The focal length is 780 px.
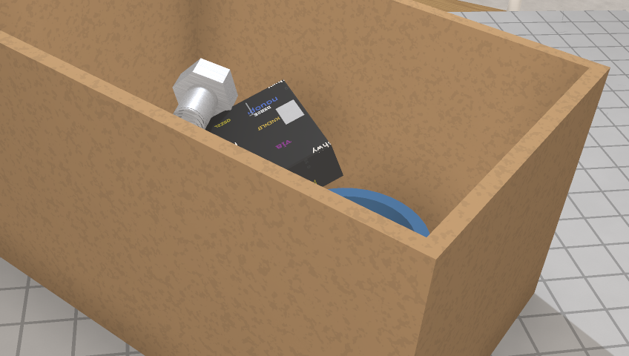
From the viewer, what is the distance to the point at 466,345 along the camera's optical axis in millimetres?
399

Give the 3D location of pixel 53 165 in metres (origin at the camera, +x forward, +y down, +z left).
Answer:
(0.415, -0.007, 0.140)

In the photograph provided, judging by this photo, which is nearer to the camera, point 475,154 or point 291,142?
point 291,142

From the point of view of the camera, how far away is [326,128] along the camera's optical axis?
0.55 m

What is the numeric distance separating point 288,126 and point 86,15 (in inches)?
6.31

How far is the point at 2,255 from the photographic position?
0.51 m

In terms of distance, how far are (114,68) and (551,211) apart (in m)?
0.30

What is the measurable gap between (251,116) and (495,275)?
0.16 metres

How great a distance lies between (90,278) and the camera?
44.9cm

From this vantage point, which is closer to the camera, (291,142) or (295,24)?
(291,142)

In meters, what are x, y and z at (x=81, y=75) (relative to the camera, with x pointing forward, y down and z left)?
(0.371, -0.049, 0.111)

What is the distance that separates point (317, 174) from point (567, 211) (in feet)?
0.87

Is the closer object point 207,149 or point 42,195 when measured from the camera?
point 207,149

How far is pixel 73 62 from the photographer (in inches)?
19.44

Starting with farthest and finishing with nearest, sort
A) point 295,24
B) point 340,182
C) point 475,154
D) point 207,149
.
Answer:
point 340,182 > point 295,24 > point 475,154 > point 207,149

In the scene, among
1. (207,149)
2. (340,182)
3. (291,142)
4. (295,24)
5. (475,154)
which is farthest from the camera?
(340,182)

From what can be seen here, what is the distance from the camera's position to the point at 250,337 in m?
0.38

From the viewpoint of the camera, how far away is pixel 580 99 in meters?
0.39

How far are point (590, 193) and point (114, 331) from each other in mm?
379

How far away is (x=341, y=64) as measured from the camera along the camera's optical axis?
51.7cm

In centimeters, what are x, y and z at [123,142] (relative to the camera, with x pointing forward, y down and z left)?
(36.7, -1.7, 9.0)

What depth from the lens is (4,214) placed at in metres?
0.48

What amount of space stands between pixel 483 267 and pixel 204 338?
149mm
